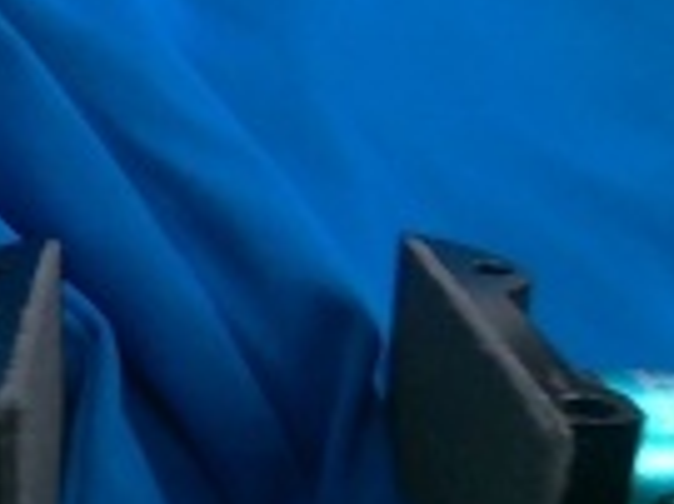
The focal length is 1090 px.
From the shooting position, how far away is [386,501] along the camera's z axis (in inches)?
4.30

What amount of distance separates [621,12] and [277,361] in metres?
0.140

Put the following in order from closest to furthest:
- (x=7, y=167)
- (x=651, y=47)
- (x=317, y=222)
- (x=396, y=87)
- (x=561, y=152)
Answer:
(x=7, y=167) → (x=317, y=222) → (x=396, y=87) → (x=561, y=152) → (x=651, y=47)

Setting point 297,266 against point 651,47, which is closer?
point 297,266

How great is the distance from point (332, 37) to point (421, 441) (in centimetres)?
8.2

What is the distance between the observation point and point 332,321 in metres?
0.115

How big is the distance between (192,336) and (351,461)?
0.021 m

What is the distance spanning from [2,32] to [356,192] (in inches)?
2.18

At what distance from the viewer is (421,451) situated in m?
0.102

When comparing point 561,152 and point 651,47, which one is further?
point 651,47

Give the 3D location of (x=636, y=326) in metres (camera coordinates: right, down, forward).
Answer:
(0.047, 0.012, 0.186)

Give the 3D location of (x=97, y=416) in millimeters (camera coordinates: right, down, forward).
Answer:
(-22, 15, 97)

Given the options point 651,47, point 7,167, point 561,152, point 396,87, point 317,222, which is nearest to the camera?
point 7,167

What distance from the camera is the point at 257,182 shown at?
121mm

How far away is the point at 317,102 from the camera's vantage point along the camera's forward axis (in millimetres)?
154

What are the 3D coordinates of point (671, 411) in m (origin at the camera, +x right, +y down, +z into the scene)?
(0.025, 0.012, 0.089)

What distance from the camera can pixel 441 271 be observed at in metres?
0.104

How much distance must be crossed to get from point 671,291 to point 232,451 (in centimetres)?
11.0

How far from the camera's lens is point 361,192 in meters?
0.149

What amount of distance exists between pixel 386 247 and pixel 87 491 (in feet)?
0.204

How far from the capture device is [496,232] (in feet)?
0.564

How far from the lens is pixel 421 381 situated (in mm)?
103

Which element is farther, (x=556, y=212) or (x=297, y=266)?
(x=556, y=212)
